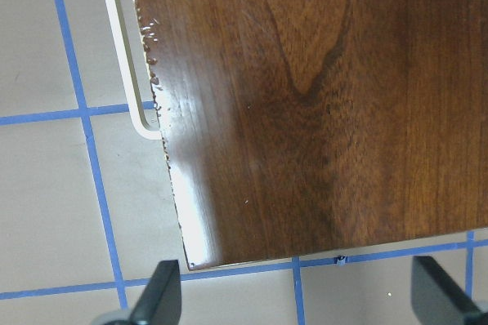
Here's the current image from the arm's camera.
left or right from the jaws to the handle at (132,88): left
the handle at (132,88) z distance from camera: 0.306 m
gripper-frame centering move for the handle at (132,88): left by 0.120 m and up by 0.074 m
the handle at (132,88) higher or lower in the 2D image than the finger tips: higher
